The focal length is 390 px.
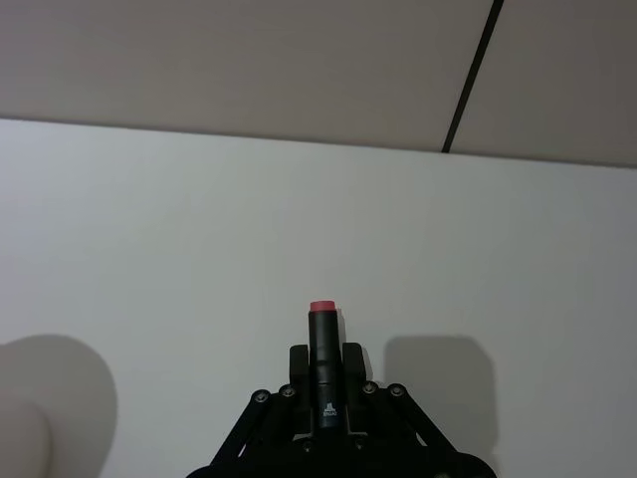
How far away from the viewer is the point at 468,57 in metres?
0.193

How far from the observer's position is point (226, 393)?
199 mm

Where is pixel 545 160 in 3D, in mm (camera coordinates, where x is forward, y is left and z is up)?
(248, -146, 50)

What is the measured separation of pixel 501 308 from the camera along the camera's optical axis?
21.2 cm

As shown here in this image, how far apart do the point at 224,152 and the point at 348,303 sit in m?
0.132

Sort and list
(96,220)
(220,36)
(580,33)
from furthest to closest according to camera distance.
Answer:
(96,220), (220,36), (580,33)

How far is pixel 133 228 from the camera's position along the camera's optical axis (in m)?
0.246

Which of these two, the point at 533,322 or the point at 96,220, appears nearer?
the point at 533,322

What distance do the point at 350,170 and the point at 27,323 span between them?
0.212 m

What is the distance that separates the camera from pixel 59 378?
0.208m

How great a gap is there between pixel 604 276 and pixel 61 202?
33.5cm

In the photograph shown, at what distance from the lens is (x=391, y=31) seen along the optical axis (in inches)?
7.39

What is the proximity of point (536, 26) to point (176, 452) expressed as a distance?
0.260 meters

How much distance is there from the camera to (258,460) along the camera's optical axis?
108 millimetres

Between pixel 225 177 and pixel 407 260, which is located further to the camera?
pixel 225 177

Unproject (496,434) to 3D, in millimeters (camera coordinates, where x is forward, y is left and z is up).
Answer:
(185, -85, -93)

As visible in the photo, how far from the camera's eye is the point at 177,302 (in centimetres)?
22.4

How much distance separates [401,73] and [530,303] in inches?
5.61

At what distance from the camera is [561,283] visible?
215 mm

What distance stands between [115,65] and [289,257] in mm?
155

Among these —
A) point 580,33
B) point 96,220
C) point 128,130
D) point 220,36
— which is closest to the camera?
point 580,33

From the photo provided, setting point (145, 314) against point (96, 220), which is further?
point (96, 220)

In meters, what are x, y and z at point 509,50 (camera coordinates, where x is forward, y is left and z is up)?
(0.186, -0.092, 0.091)
